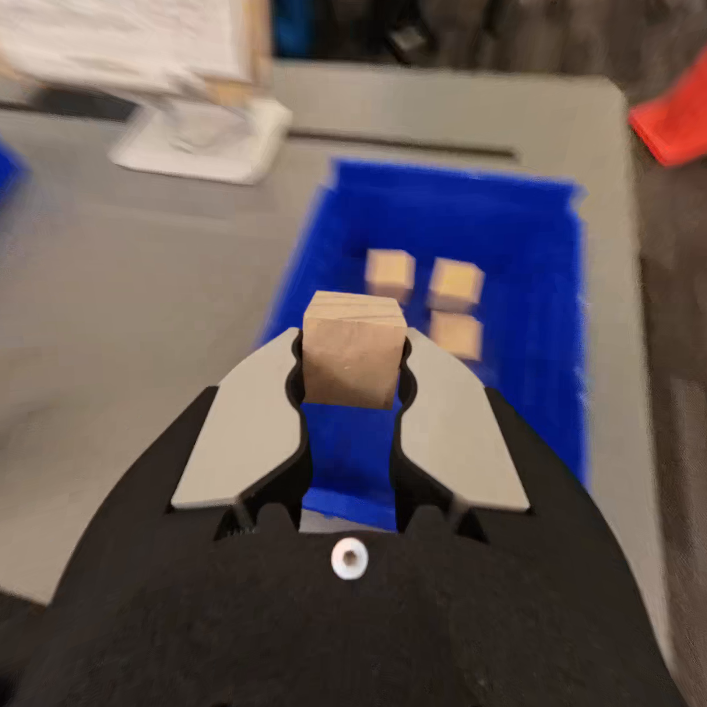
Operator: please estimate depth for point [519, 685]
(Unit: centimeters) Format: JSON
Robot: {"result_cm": 3.8}
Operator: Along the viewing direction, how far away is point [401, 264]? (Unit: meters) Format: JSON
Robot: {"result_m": 0.299}
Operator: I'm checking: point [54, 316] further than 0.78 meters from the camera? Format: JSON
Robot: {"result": false}
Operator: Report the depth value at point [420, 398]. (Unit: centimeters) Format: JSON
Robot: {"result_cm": 8.8}
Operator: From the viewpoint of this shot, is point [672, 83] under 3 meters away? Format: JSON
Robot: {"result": true}
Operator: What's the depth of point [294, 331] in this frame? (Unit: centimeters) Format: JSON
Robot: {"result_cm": 12.0}
